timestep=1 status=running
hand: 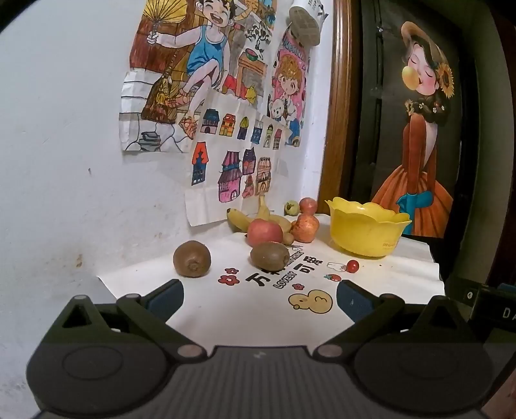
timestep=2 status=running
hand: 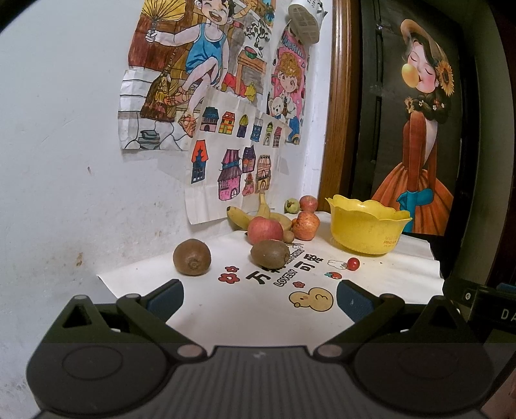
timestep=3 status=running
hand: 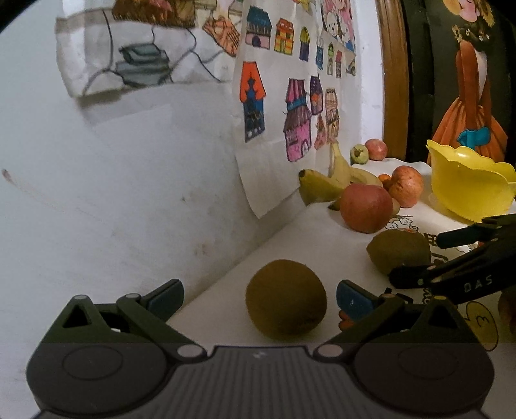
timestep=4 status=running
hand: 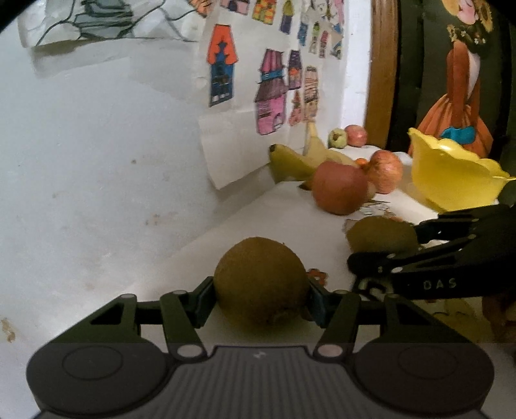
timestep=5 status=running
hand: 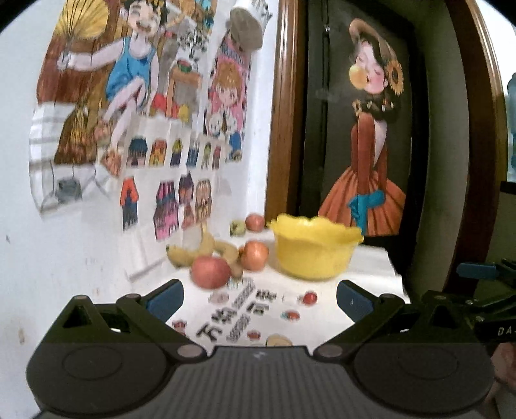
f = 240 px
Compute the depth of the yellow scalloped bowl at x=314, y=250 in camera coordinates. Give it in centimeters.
43.0
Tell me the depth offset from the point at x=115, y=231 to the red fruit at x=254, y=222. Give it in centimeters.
47.3
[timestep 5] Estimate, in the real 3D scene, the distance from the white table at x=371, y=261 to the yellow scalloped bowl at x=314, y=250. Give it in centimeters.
28.0
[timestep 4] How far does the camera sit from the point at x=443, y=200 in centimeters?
27.8
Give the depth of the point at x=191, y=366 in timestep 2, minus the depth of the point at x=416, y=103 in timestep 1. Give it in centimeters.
-85.3
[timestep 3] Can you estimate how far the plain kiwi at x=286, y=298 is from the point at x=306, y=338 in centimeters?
4.5
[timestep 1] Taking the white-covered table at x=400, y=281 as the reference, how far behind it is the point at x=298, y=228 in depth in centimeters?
13.9
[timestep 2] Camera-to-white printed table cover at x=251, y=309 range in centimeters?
28.0
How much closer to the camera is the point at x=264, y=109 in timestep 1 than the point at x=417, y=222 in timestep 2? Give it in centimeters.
51.7
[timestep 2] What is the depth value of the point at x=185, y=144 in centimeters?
38.0
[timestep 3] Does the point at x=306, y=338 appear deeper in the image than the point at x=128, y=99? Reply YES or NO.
YES
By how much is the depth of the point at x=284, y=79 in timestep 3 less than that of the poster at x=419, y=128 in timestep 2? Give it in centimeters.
69.2
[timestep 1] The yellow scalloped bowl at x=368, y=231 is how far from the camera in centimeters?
44.6
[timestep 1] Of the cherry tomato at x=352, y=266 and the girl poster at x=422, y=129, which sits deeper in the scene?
girl poster
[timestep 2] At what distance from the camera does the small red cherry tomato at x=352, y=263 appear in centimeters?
41.3
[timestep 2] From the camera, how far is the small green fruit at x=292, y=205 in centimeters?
77.7
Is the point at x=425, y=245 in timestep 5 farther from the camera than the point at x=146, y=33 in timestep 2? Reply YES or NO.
YES
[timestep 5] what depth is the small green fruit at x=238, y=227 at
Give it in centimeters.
73.5
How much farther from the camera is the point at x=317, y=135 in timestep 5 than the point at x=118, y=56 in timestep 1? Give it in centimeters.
77.0
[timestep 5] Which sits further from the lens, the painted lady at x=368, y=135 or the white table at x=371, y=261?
painted lady
